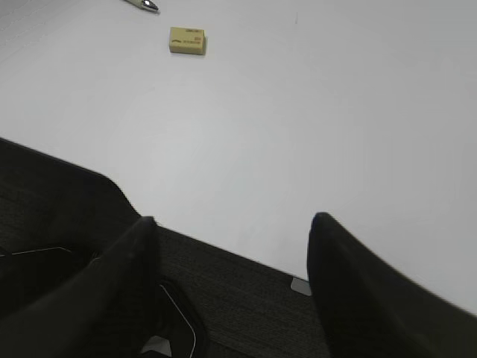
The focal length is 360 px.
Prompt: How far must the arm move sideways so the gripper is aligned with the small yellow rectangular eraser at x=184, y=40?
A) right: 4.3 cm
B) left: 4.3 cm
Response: B

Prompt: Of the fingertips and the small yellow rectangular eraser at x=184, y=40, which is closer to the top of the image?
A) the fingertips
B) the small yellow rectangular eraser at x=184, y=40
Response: B

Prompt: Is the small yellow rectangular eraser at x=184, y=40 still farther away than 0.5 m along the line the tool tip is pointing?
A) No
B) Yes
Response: A

